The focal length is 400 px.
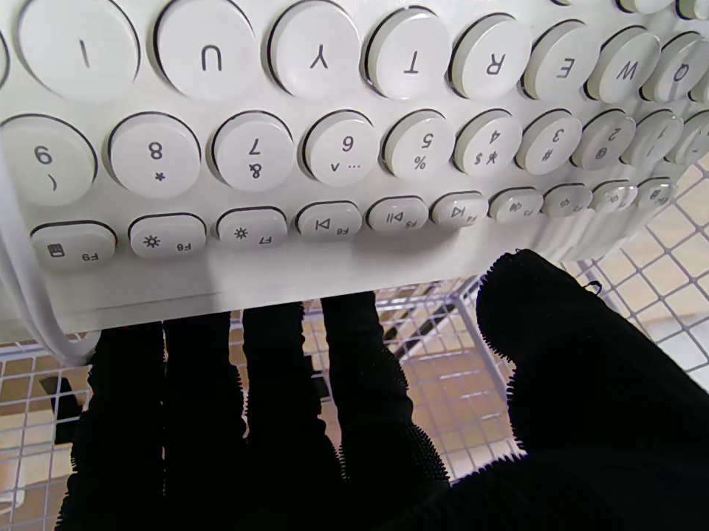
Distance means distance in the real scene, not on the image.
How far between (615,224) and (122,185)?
0.424ft

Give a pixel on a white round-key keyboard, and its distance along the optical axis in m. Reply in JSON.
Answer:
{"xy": [334, 147], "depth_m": 0.074}

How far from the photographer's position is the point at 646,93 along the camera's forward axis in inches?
3.55

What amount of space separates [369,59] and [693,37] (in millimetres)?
66

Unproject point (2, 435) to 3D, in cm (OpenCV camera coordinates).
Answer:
(-27.8, 13.5, 29.4)

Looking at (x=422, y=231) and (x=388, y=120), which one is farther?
(x=422, y=231)

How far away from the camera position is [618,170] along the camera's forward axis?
4.15 inches

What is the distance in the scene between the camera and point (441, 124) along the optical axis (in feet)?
0.255

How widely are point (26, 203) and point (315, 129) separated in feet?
0.167

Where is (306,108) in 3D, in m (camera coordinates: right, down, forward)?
(-0.008, -0.027, 0.069)

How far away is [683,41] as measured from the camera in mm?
83

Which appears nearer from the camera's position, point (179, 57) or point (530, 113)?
point (179, 57)

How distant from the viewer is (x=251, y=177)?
7.2cm

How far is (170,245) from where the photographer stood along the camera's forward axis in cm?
7.8

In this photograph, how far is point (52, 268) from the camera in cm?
7.4

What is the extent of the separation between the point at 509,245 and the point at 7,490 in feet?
1.273

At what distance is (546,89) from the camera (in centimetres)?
8.1

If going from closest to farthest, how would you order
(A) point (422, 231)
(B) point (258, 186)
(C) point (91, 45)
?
(C) point (91, 45) → (B) point (258, 186) → (A) point (422, 231)
